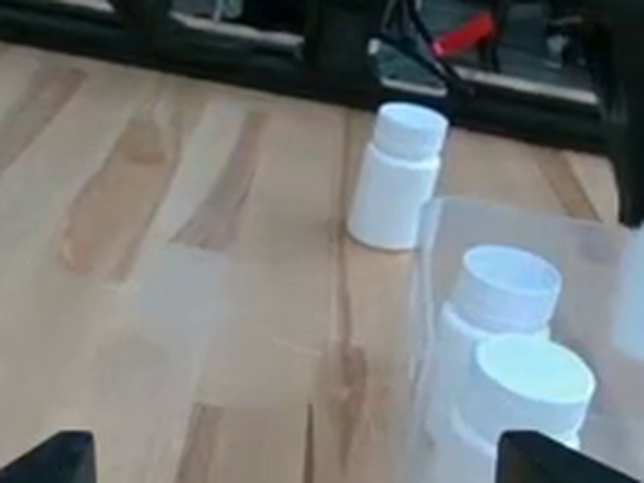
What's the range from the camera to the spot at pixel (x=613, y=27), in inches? 11.6 in
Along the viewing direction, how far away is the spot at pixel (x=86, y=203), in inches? 19.9 in
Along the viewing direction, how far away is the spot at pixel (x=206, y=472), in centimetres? 32.7 cm
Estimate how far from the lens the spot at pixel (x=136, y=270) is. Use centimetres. 44.9 cm
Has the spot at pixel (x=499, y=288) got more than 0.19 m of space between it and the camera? Yes
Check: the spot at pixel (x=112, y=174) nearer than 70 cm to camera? Yes
